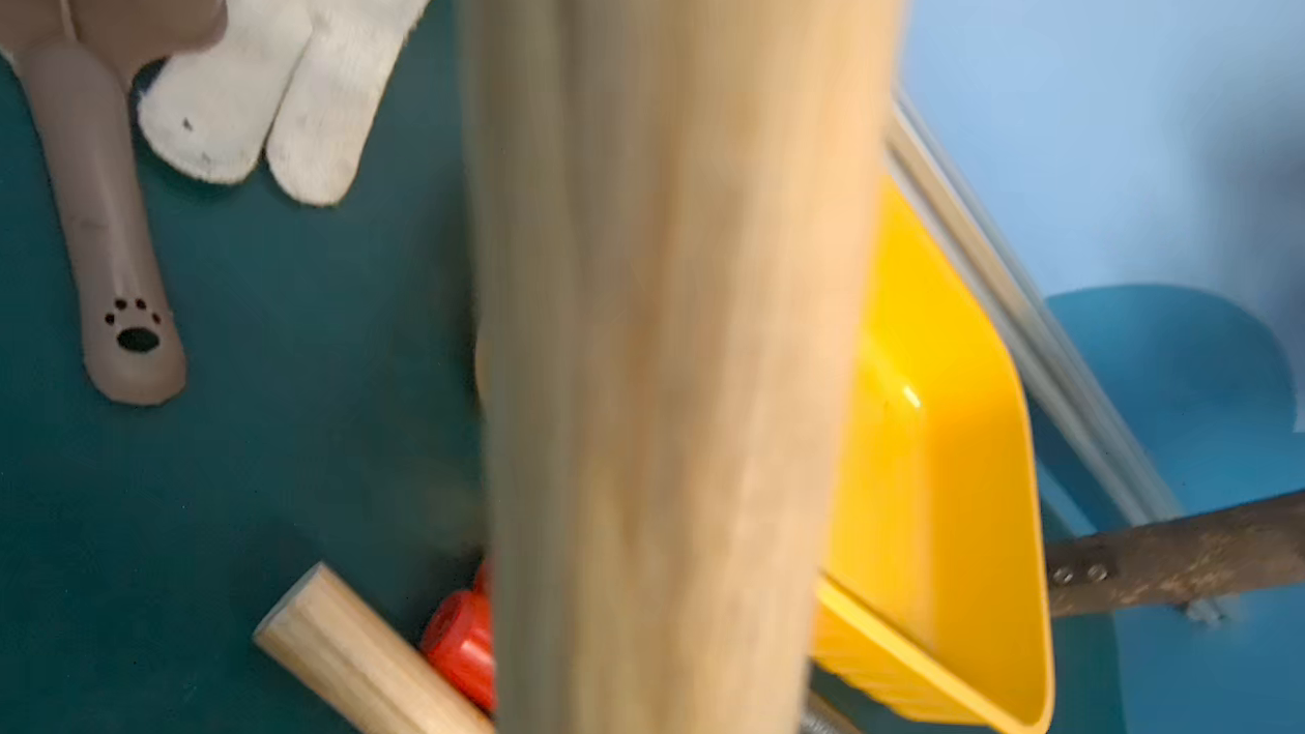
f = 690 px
**Does a leftward nudge carry the handle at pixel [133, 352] away from the centre or toward the centre of the image?**
Away from the centre

**Which of the image's two halves, left or right, should you print if you want the handle in the print?**
Left

